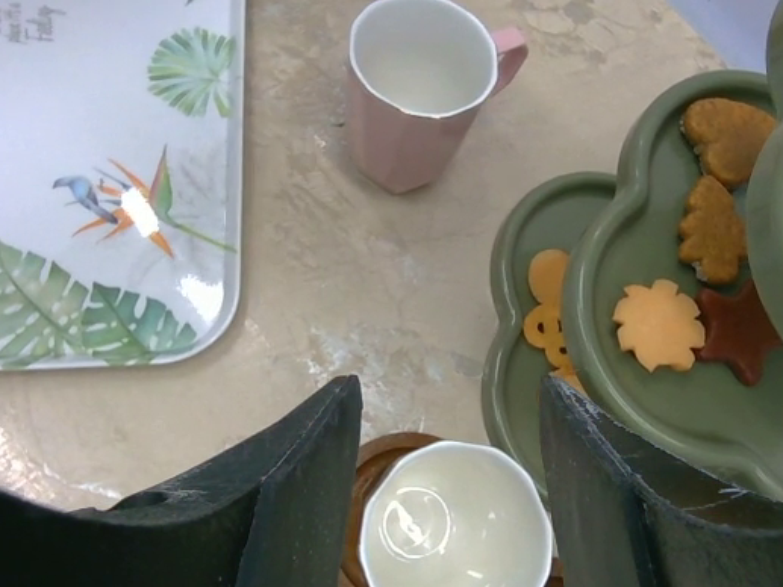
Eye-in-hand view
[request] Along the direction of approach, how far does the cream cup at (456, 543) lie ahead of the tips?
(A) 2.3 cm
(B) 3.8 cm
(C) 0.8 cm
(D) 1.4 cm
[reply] (B)
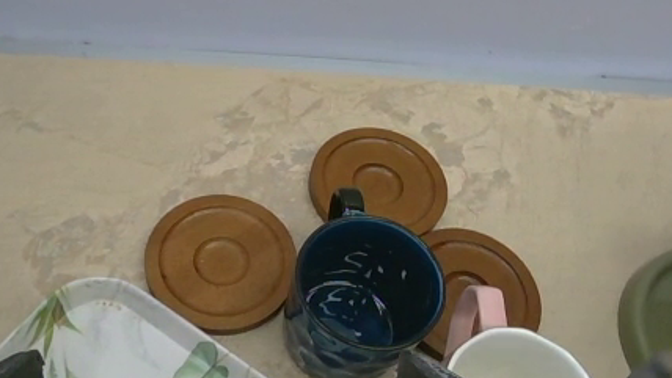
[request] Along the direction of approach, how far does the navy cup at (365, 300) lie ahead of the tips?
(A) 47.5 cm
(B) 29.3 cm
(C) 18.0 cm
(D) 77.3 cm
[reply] (C)
